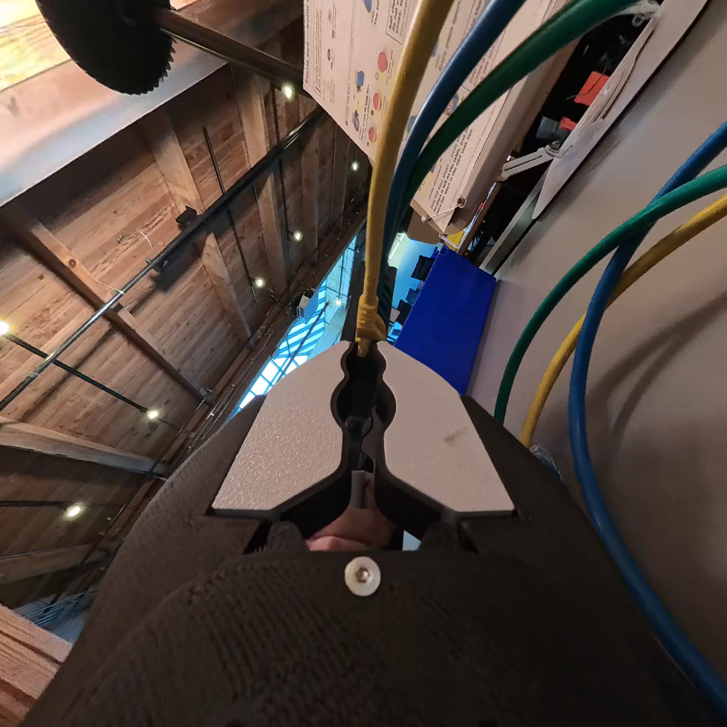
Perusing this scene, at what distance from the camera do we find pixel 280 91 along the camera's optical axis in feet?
12.534

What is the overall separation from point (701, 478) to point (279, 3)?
389.3 centimetres

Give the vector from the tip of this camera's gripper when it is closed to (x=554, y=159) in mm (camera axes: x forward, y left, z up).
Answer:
(325, -295, 306)

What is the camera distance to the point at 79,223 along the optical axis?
2.431 meters

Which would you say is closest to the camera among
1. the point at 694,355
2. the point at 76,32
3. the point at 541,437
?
the point at 694,355

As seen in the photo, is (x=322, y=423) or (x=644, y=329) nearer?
(x=322, y=423)

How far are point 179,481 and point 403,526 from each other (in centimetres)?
5.4

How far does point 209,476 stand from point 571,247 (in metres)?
0.327

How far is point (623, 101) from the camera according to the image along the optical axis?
30.7cm

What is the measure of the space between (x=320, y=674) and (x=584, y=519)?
5.6 cm

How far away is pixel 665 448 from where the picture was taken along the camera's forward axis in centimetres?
10.9

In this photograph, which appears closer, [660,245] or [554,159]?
[660,245]

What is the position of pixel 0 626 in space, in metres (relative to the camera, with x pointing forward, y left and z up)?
(0.616, 0.732, -0.531)

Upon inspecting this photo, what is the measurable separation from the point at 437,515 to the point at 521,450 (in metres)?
0.030

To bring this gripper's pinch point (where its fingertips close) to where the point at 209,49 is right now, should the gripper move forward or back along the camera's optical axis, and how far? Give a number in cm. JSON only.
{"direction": "forward", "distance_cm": 66.7}

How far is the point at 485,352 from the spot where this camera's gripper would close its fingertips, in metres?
0.271

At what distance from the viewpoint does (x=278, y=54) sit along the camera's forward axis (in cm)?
352.0

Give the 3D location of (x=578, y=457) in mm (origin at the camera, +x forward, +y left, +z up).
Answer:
(121, -85, -37)

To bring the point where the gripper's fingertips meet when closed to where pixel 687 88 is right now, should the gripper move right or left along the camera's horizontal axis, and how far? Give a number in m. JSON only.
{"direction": "right", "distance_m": 0.222}

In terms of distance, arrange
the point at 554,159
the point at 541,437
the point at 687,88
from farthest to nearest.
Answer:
the point at 554,159 → the point at 687,88 → the point at 541,437

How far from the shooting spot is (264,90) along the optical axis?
3582mm

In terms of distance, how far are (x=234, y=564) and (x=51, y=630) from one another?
5.841m

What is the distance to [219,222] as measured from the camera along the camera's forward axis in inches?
151.11

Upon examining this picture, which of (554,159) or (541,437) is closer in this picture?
(541,437)

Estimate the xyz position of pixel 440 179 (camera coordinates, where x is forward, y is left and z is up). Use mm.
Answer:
(409, -104, 247)

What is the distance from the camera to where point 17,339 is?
92.48 inches

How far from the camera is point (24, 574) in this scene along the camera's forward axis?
3202 mm
